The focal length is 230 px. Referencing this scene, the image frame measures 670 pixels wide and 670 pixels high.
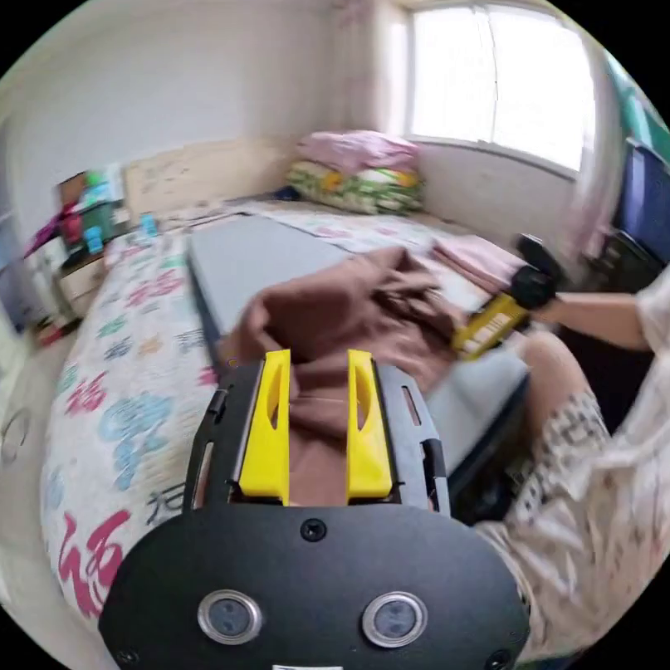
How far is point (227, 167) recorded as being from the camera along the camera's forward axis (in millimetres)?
1813

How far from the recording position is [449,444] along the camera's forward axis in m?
0.296

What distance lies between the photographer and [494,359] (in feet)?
1.386

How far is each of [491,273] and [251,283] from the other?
0.810 metres

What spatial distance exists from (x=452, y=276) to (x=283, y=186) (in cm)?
221.4

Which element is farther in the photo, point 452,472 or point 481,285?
point 481,285

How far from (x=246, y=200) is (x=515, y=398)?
8.364 feet

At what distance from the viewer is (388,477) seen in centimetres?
6.3

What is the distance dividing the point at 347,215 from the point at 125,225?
6.304ft

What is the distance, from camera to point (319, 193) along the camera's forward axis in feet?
5.673

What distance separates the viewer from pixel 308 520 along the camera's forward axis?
0.046m

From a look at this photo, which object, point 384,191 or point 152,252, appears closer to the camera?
point 152,252

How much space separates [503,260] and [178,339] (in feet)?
3.862

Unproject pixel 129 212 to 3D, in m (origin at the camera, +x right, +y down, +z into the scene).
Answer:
(-1.866, -1.180, 1.442)

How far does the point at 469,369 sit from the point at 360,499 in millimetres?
425

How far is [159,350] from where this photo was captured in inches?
17.49

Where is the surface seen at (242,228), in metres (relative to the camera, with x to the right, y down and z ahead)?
(-0.507, -0.598, 1.158)

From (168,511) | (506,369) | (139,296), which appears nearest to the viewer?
(168,511)

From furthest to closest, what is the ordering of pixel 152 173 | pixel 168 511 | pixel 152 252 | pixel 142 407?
pixel 152 173 > pixel 152 252 > pixel 142 407 > pixel 168 511

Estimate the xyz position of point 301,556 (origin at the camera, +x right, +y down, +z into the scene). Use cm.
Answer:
(-0.7, 5.0, 3.7)

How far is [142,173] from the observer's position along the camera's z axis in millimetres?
1365

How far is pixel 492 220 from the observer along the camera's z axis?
1377 mm

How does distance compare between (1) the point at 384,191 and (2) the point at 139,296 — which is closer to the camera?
(2) the point at 139,296
